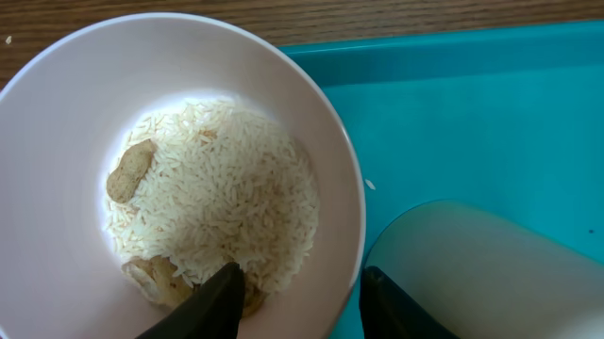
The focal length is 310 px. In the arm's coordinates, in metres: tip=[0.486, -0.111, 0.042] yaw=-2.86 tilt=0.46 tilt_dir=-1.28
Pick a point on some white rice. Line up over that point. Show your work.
White rice: at (221, 208)
Going straight down, the gripper lands at: (301, 256)
Gap right in the image ~ -0.032 m
Gap up in the image ~ 0.019 m
Image right, in the arm's axes = (cos(yaw), sin(yaw)) = (cos(-2.86), sin(-2.86)) = (-0.961, -0.278)
Image up, in the arm's axes = (-sin(yaw), cos(yaw)) = (0.278, -0.961)
Move = gap right * image right + gap up * image up = -0.032 * (-0.961, -0.278) + 0.019 * (0.278, -0.961) = (0.036, -0.009) m
New position = tip + move = (0.486, -0.111) + (0.036, -0.009) = (0.522, -0.120) m
Distance to move = sqrt(0.036**2 + (-0.009)**2) = 0.037 m
Lined up before moving (within 0.02 m)? 0.037 >= 0.02, so no
